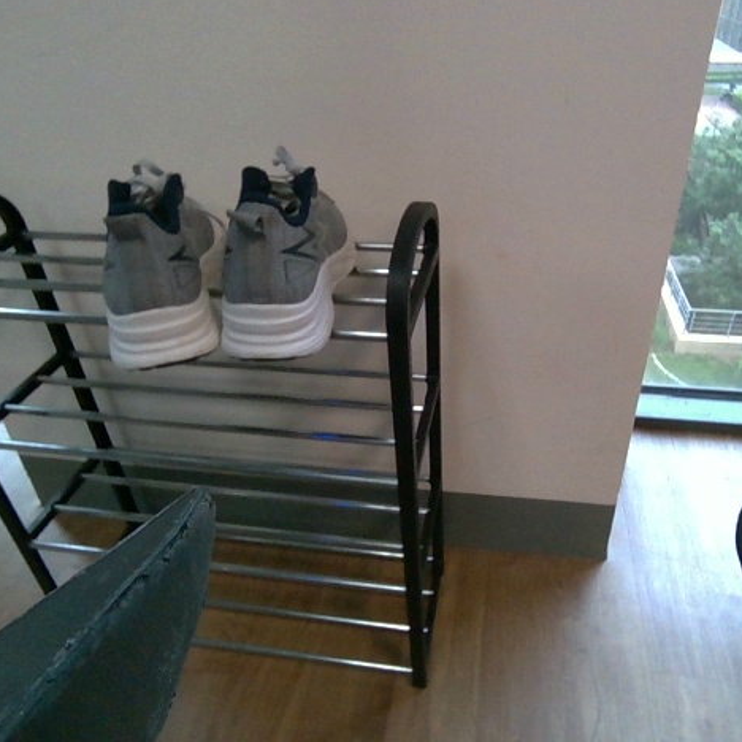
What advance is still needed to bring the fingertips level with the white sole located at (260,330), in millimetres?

Roughly 344 mm ahead of the tips.

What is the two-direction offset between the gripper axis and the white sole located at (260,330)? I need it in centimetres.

It's 13.1 cm left and 14.1 cm down.

